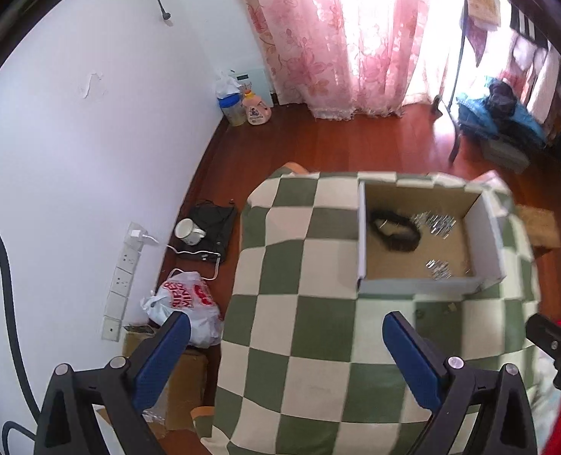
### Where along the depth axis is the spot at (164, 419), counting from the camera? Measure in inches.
Somewhere near 18.8 inches.

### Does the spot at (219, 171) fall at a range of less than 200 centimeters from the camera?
Yes.

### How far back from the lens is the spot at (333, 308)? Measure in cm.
The spot at (333, 308) sits about 27.0 centimeters away.

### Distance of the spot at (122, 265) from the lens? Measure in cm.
It's 68.2 centimeters away.

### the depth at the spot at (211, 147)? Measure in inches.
Close to 48.1 inches.

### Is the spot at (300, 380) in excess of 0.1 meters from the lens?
Yes.

